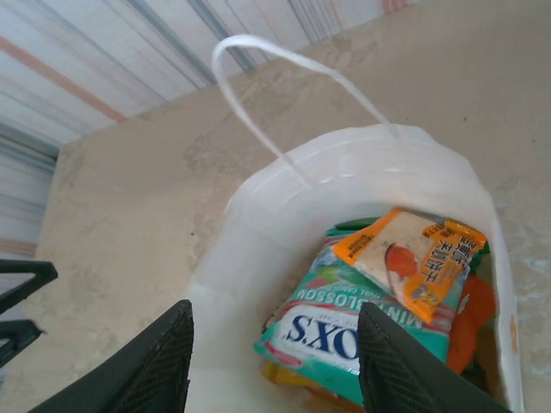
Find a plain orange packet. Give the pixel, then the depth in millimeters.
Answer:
[472,318], 256 millimeters

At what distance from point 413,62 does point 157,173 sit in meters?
0.495

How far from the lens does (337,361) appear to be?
220mm

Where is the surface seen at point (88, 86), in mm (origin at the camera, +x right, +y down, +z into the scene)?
(-379, -241, 688)

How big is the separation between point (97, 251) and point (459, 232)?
66.9 cm

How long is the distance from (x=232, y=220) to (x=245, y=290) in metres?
0.067

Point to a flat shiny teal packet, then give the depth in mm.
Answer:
(344,331), 230 mm

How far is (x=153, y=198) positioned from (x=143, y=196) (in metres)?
0.030

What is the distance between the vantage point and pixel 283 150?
21.58 inches

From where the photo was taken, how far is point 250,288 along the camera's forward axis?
280mm

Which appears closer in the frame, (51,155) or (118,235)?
(118,235)

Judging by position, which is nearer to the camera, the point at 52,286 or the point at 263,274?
the point at 263,274

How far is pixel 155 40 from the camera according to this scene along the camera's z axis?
0.583 metres

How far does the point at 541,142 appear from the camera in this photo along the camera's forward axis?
0.380m

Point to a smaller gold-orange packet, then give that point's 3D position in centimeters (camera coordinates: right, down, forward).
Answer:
[413,258], at (9.9, 3.8, 23.9)

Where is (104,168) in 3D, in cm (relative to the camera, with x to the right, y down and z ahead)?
(-38.6, -8.3, 77.1)

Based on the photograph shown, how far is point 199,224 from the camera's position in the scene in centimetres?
58.5

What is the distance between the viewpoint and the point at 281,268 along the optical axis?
1.037ft

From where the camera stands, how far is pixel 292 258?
1.067 feet

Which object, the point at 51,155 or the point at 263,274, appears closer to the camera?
the point at 263,274
